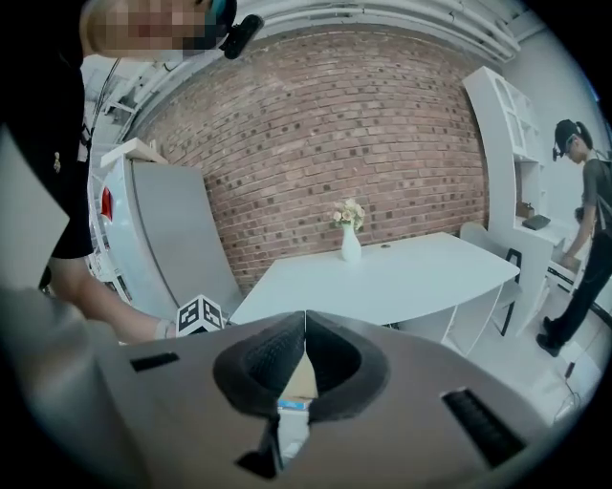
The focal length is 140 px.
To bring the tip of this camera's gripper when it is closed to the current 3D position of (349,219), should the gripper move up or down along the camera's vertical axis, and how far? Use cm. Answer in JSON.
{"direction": "up", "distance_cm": 15.6}

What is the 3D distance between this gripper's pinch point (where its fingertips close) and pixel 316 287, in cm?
50.1

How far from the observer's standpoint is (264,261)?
1022 mm

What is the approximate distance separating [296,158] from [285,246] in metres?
0.57

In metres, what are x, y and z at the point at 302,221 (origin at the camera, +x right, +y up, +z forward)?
(-0.021, 0.135, 0.903)

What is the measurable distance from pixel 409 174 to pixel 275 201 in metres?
0.86

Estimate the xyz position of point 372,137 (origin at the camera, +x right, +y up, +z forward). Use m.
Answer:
(0.393, 0.625, 0.700)

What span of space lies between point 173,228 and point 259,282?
0.53 metres

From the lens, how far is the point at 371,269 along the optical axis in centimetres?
61.6

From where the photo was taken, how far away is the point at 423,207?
0.78 metres

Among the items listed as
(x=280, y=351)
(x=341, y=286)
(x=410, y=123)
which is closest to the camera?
(x=280, y=351)

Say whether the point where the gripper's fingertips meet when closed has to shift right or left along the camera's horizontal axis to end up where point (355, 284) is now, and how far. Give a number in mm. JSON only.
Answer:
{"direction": "right", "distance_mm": 203}

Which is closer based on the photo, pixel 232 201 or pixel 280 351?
pixel 280 351

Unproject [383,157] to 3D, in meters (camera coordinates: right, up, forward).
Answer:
(0.464, 0.510, 0.728)

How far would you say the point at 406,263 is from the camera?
1.911 feet

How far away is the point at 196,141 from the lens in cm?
79.7

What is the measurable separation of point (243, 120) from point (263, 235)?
0.79 m

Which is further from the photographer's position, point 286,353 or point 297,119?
point 297,119

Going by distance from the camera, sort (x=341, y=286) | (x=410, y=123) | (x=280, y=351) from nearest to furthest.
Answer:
(x=280, y=351)
(x=341, y=286)
(x=410, y=123)

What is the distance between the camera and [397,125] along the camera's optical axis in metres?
0.65

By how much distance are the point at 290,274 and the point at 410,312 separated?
56.5 cm

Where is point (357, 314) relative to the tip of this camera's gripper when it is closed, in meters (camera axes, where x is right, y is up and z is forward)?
(0.162, -0.166, 0.291)

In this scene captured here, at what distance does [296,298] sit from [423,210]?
943 mm

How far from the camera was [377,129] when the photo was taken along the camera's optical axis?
2.230ft

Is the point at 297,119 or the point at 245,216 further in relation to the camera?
the point at 245,216

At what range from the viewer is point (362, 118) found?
67.1 cm

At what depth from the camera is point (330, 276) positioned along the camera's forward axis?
0.65 m
